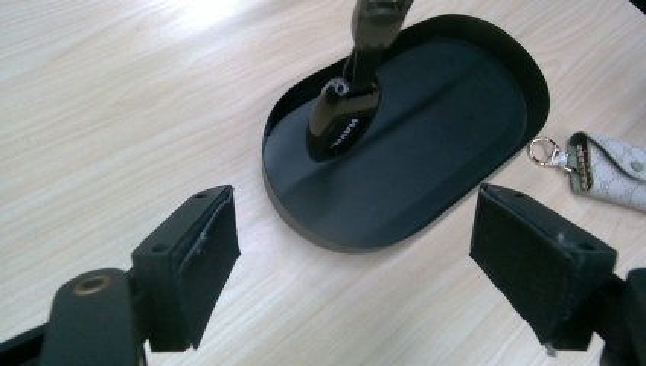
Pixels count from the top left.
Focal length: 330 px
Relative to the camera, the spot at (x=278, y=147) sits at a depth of 277 millimetres.
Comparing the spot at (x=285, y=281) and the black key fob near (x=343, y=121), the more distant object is the spot at (x=285, y=281).
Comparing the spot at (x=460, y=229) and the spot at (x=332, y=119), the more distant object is the spot at (x=460, y=229).
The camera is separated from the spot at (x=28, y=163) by 240 millimetres.
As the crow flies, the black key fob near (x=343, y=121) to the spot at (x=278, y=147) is 91 millimetres.
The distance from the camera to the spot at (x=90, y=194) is 240 millimetres.
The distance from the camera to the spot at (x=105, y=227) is 234 millimetres.
